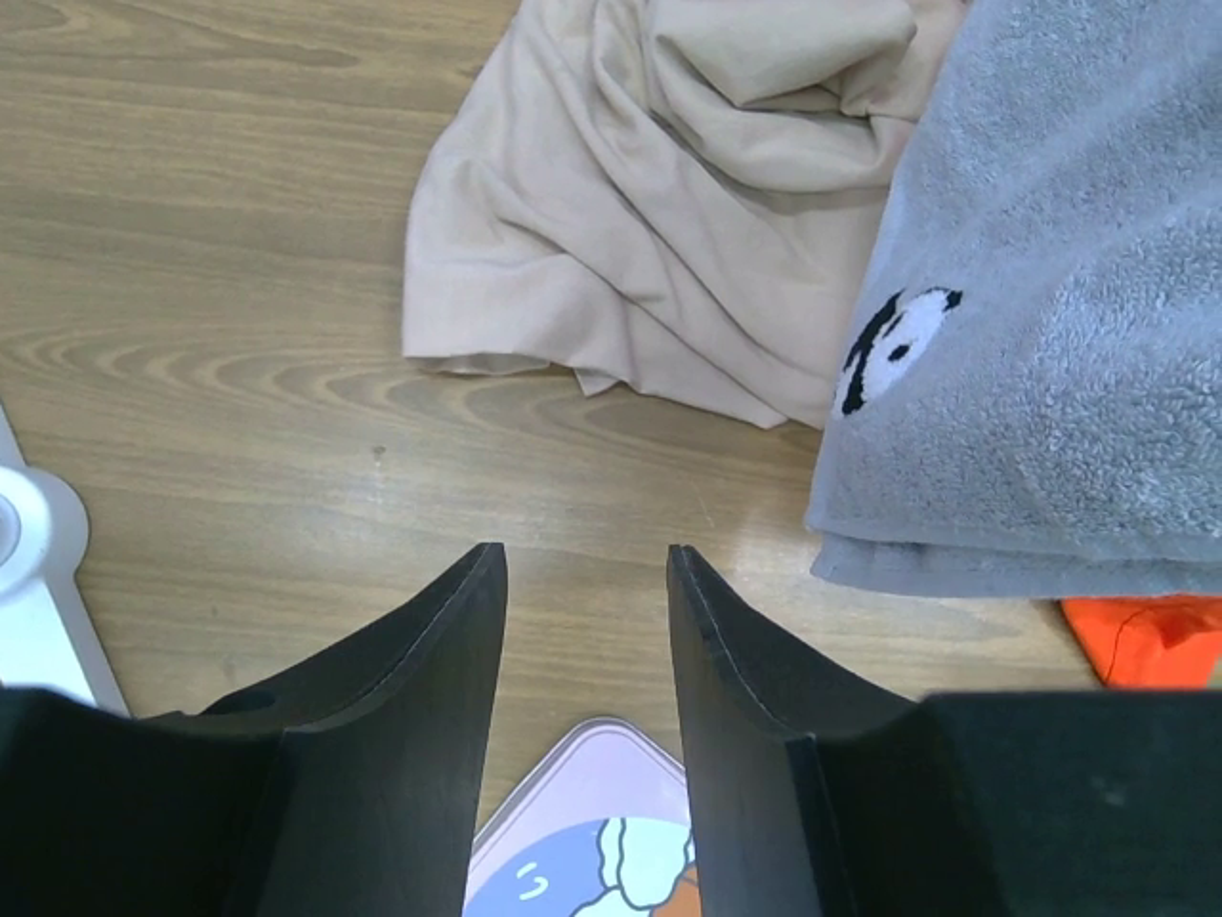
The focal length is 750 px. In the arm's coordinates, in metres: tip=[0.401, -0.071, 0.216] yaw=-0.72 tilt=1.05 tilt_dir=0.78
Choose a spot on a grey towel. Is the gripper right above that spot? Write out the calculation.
Grey towel: at (1024, 438)
Spot straight below the gripper: (549, 581)
Offset right in the picture ≈ 0.078 m
Offset up in the picture ≈ 0.022 m
Picture right, in the arm's axes = (cos(yaw), sin(yaw)) = (cos(-0.72), sin(-0.72)) = (0.752, -0.659)
Picture up, in the arm's axes = (-sin(yaw), cos(yaw)) = (0.659, 0.752)
Move = offset right × picture right + offset up × picture up = 0.078 × (0.752, -0.659) + 0.022 × (0.659, 0.752) = (0.073, -0.035) m
New position = tip + move = (0.401, -0.071) + (0.073, -0.035) = (0.474, -0.106) m
Distance to move = √(0.073² + (-0.035)²) = 0.081 m
Lined up (within 0.02 m)? 0.081 ≥ 0.02, so no
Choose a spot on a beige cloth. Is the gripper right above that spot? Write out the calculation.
Beige cloth: at (652, 191)
Spot straight below the gripper: (549, 581)
Offset right in the picture ≈ 0.042 m
Offset up in the picture ≈ 0.175 m
Picture right, in the arm's axes = (cos(yaw), sin(yaw)) = (cos(-0.72), sin(-0.72)) = (0.752, -0.659)
Picture up, in the arm's axes = (-sin(yaw), cos(yaw)) = (0.659, 0.752)
Move = offset right × picture right + offset up × picture up = 0.042 × (0.752, -0.659) + 0.175 × (0.659, 0.752) = (0.147, 0.104) m
New position = tip + move = (0.401, -0.071) + (0.147, 0.104) = (0.548, 0.033) m
Distance to move = √(0.147² + 0.104²) = 0.180 m
Lined up (within 0.02 m)? 0.180 ≥ 0.02, so no
